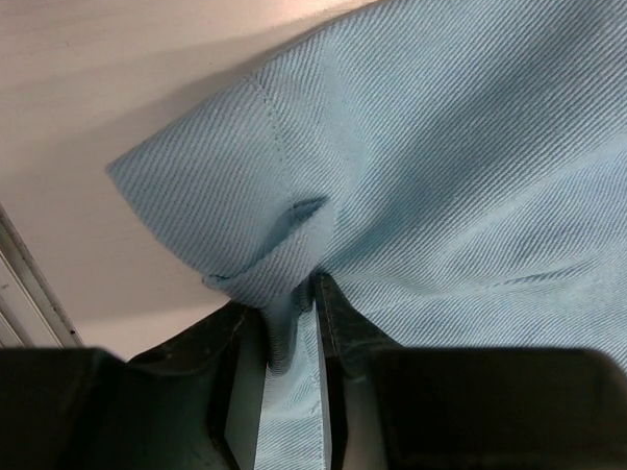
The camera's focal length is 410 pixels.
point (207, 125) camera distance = 4.1 in
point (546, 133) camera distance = 4.3 in
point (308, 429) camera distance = 7.0 in
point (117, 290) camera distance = 5.6 in
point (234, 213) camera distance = 4.4 in
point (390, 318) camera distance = 5.9 in
